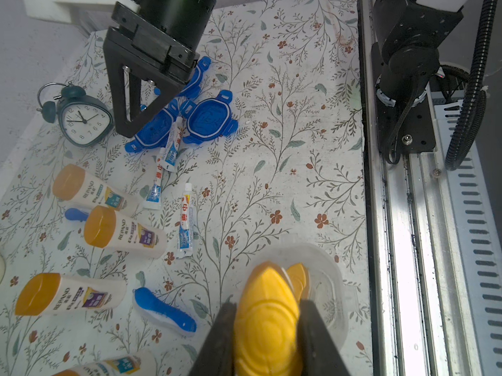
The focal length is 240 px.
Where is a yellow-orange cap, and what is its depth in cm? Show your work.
Pixel: (38, 292)
Endpoints: (25, 286), (50, 302)
Span in pixels = √((50 − 25)² + (302 − 286)²) = 30 px
True span ≈ 3.0 cm
Depth = focal length × true span ÷ span in pixels = 240 × 3.0 ÷ 30 = 24.0 cm
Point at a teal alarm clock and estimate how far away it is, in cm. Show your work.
Pixel: (81, 113)
Endpoints: (60, 127), (88, 95)
Span in pixels = √((88 − 60)² + (127 − 95)²) = 43 px
True span ≈ 7.3 cm
Depth = focal length × true span ÷ span in pixels = 240 × 7.3 ÷ 43 = 40.7 cm
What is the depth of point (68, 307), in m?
0.282
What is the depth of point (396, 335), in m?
0.264
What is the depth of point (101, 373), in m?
0.241
